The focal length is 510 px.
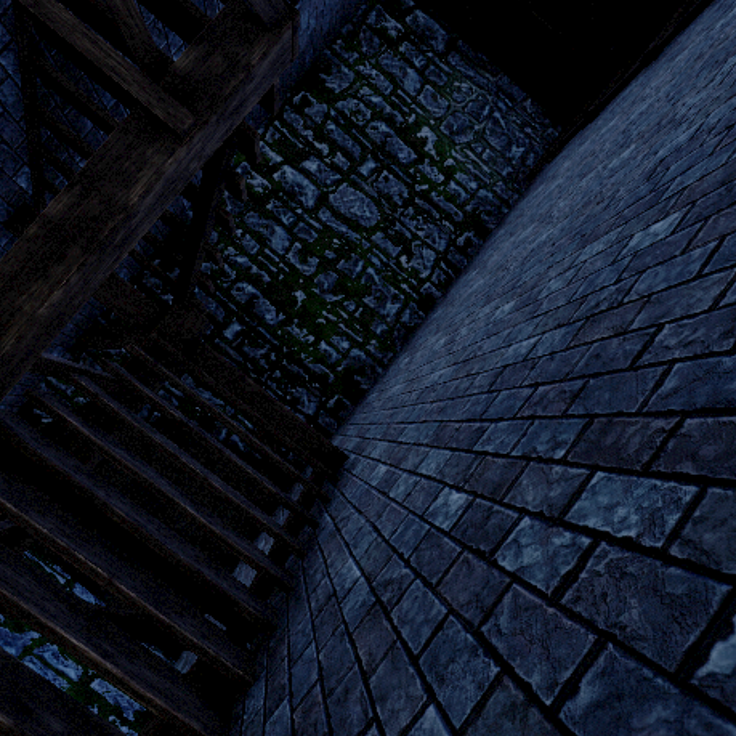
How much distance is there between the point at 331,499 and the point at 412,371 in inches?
71.9

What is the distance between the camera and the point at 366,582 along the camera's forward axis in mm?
2248

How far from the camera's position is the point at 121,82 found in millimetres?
2721

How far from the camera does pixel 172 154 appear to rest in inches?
110

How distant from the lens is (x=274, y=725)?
1949 millimetres

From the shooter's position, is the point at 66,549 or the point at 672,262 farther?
the point at 66,549

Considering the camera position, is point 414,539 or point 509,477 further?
point 414,539

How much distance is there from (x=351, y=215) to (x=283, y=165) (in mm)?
1356

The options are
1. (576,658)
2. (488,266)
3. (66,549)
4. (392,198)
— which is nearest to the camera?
(576,658)

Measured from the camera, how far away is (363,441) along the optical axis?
5.12 meters

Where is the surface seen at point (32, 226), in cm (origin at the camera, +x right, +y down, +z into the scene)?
(-172, -71, 263)

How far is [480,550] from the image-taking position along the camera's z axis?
63.6 inches

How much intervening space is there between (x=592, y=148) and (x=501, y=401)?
4478 millimetres

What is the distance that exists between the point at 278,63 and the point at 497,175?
6864 mm

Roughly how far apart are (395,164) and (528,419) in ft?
25.5

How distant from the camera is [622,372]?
1.70m

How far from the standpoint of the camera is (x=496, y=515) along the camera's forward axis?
5.57 feet

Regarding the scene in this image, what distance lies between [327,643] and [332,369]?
6.40m

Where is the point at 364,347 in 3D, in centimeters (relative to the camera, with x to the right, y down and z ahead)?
(-7, -30, 852)

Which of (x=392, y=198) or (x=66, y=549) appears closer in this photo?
(x=66, y=549)

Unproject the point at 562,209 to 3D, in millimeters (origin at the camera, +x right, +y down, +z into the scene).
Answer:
(1692, -1363, 4789)

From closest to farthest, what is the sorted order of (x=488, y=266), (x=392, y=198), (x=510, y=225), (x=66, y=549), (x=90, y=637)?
(x=90, y=637)
(x=66, y=549)
(x=488, y=266)
(x=510, y=225)
(x=392, y=198)

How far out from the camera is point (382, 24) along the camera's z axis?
9.22 metres
